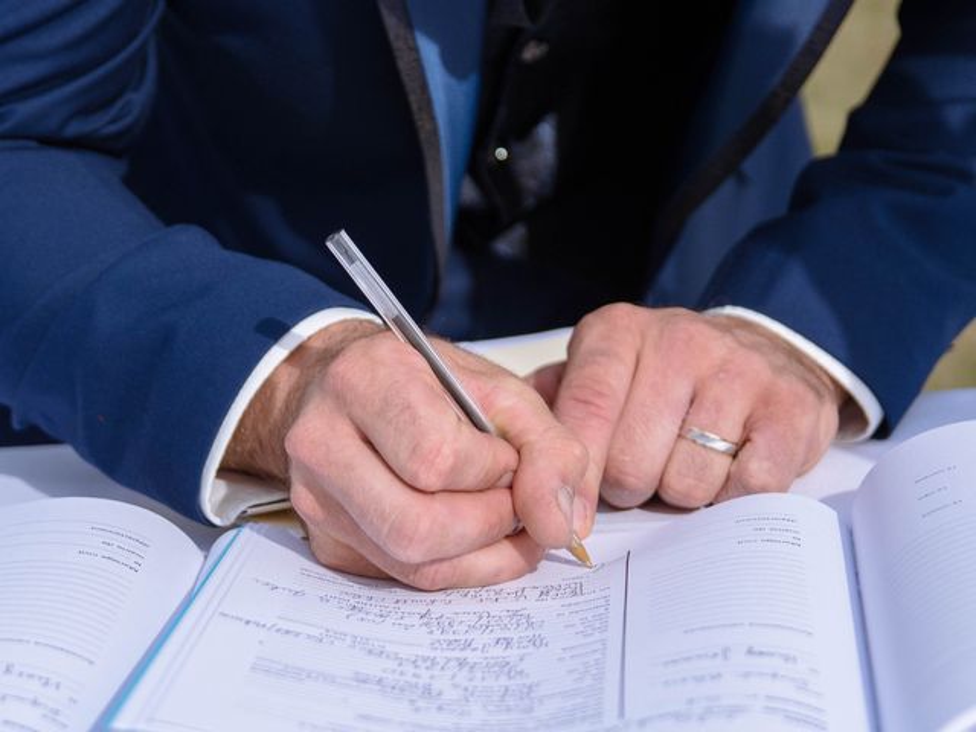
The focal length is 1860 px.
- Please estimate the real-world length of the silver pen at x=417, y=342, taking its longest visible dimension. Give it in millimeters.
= 134
